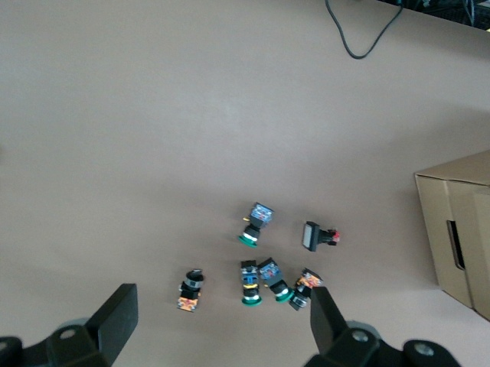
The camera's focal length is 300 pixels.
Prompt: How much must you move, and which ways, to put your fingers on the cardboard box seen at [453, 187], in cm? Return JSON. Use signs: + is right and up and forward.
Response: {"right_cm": 33.4, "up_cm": 2.1, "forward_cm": 29.3}

